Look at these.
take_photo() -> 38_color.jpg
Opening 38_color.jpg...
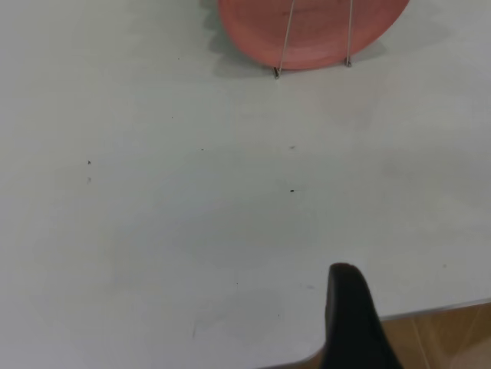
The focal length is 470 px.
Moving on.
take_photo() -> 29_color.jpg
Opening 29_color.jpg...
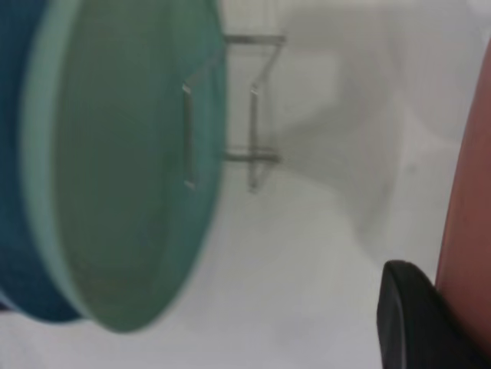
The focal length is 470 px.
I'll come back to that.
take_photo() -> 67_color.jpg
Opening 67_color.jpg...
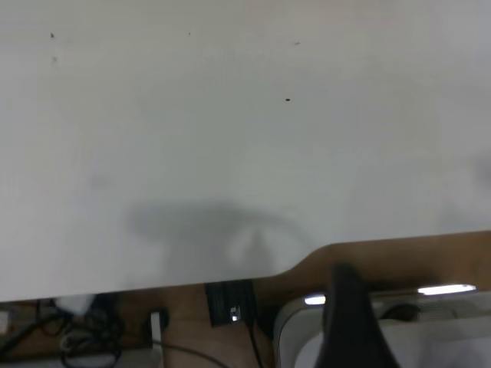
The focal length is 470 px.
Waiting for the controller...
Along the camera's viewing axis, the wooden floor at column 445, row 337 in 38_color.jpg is 16.2 inches out.
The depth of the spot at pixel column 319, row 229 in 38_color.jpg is 17.8 inches.
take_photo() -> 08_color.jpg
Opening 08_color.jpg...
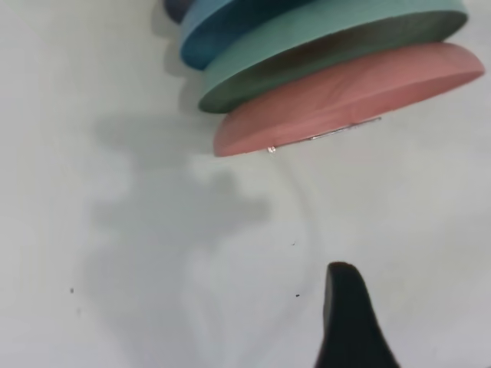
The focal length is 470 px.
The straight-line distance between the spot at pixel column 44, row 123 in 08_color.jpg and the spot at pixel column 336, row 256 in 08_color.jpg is 11.8 inches.
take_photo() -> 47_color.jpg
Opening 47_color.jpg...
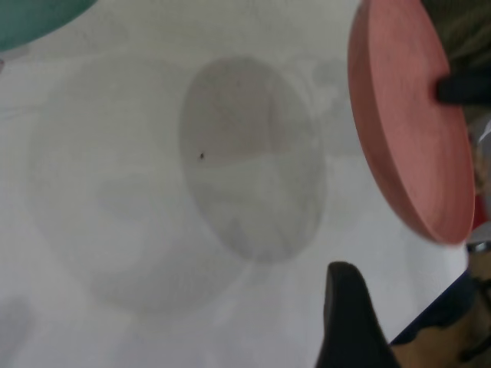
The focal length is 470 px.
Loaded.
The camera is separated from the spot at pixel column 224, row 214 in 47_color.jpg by 16.4 inches.
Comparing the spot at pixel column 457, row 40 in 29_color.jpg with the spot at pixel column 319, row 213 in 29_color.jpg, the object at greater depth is the spot at pixel column 319, row 213 in 29_color.jpg.
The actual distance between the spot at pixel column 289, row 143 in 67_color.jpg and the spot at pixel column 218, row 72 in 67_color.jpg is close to 3.5 inches.
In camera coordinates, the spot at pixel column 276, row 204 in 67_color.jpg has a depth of 16.5 inches.
